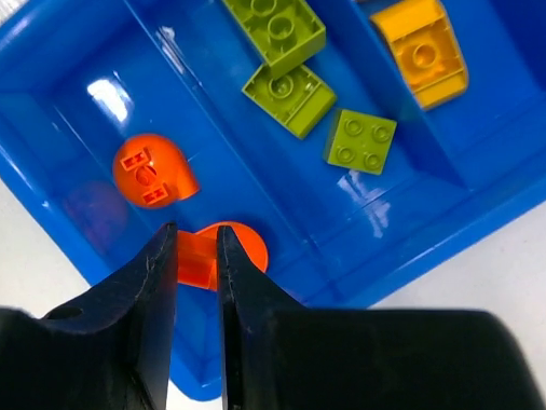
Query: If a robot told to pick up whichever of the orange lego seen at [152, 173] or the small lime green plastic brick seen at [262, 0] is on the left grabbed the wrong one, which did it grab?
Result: the small lime green plastic brick
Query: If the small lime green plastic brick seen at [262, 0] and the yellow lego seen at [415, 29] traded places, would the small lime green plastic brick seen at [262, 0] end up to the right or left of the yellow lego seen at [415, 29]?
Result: right
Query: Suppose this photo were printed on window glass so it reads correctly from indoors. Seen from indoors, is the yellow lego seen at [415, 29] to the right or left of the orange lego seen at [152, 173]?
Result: right
